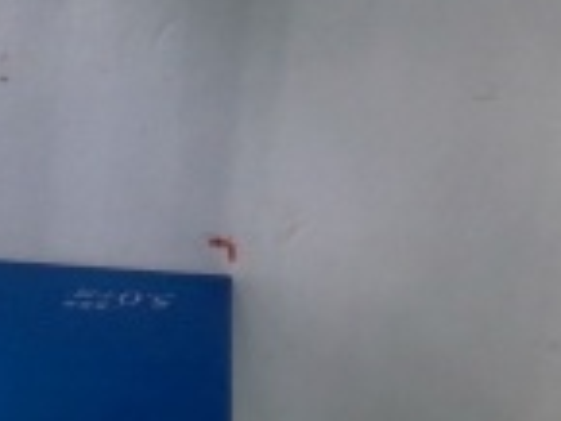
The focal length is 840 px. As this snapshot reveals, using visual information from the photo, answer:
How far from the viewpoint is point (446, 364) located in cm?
30.6

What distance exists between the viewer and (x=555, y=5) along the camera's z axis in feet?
0.907

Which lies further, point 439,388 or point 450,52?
point 439,388

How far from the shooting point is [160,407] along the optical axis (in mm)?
204

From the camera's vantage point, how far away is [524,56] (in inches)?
11.03

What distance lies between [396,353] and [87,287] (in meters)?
0.113

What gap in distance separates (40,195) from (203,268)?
0.061 metres

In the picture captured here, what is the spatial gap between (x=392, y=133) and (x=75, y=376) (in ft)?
0.437

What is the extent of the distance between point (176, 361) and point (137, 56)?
0.339 ft

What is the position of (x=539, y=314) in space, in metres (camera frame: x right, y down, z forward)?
(0.092, 0.037, 0.304)

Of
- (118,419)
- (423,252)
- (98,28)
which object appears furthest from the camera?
(423,252)

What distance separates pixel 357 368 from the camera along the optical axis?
30.5cm

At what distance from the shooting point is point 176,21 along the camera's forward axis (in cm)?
27.0

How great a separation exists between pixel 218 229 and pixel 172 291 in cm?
2.9

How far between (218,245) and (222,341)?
0.055m

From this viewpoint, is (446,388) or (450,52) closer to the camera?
(450,52)

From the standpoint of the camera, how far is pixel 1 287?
0.863 feet

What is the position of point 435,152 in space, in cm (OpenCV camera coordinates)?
(5.2, -2.0, 28.6)

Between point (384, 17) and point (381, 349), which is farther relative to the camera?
point (381, 349)

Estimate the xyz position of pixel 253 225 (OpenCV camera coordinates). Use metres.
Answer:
(-0.010, 0.005, 0.289)

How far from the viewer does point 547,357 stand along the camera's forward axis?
0.308 m

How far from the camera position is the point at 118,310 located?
10.03 inches

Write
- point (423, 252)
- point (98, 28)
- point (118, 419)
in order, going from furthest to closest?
1. point (423, 252)
2. point (98, 28)
3. point (118, 419)
